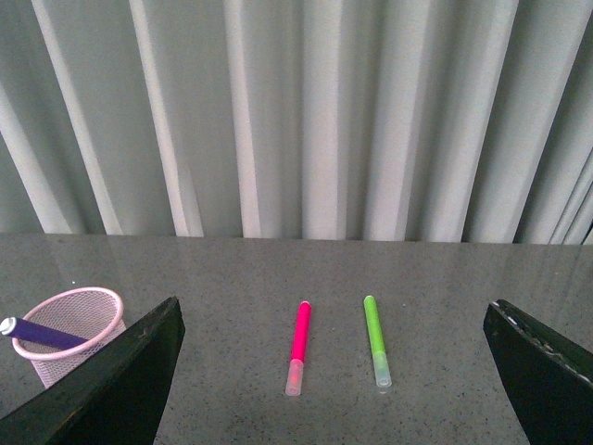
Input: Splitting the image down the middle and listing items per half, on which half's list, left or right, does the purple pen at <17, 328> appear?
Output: left
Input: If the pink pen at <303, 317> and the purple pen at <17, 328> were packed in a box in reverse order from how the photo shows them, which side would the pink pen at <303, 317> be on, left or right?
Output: left
